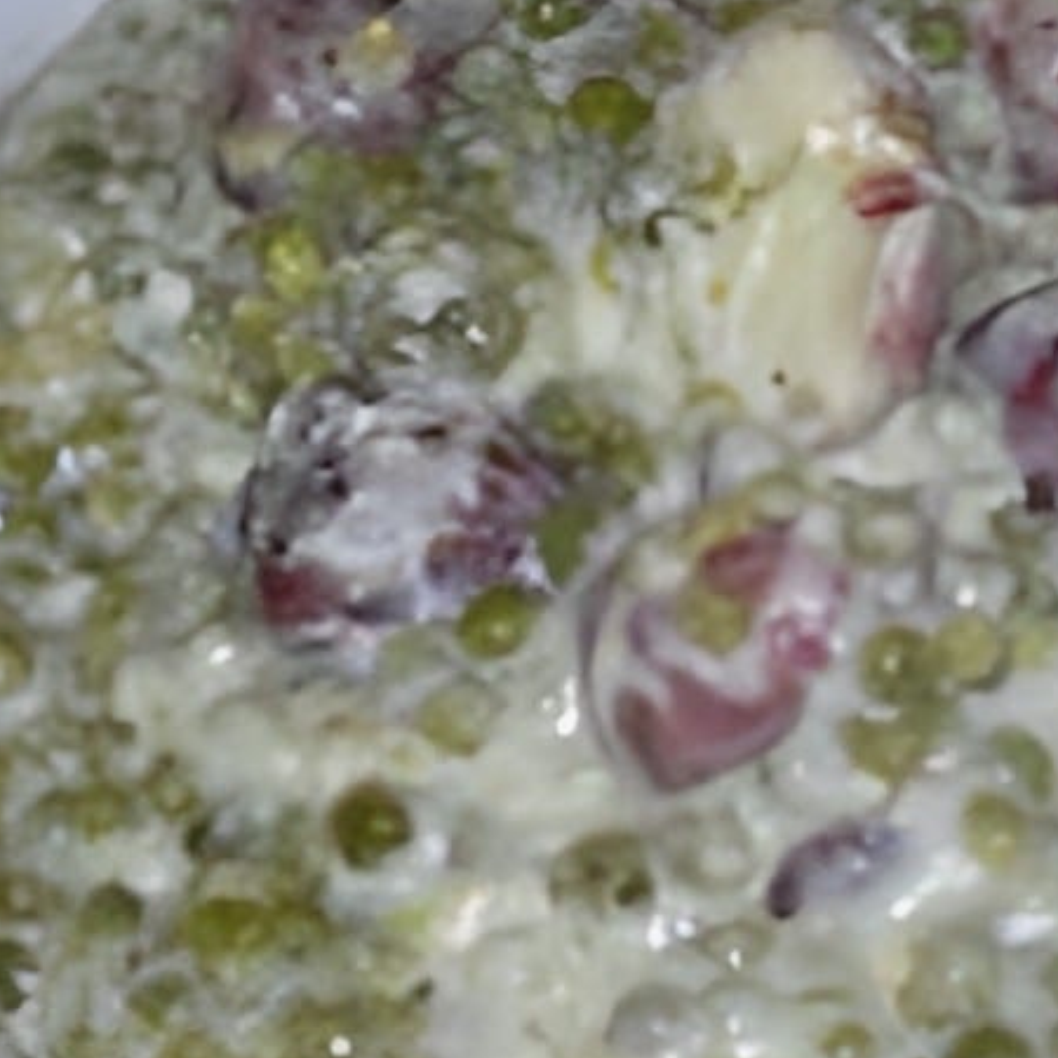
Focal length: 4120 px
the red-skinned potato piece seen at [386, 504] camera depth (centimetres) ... 38.6
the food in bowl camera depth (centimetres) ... 37.9
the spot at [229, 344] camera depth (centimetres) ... 40.6
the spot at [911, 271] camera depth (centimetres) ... 39.3
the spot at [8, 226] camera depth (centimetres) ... 41.4
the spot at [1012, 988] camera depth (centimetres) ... 36.2
